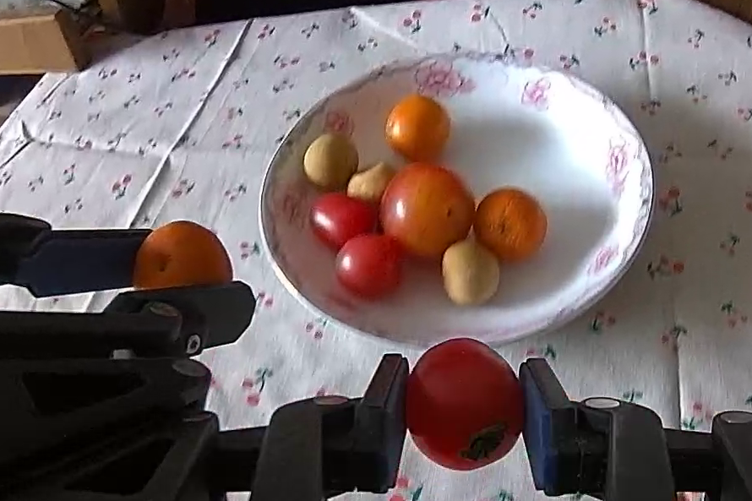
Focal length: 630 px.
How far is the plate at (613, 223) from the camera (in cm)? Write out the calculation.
Real span: about 17.9 cm
Opposite edges: (256, 211), (653, 191)
Span in the image = sqrt((653 - 256)^2 + (211 - 191)^2) = 398 px
Depth = focal length * real span / span in the image = 630 * 17.9 / 398 = 28.3 cm
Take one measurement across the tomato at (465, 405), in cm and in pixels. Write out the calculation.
Real span: about 3.0 cm
Opposite edges: (465, 339), (465, 471)
Span in the image = 471 - 339 = 132 px
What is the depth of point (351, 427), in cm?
10.1
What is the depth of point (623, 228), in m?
0.269
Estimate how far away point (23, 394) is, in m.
0.079
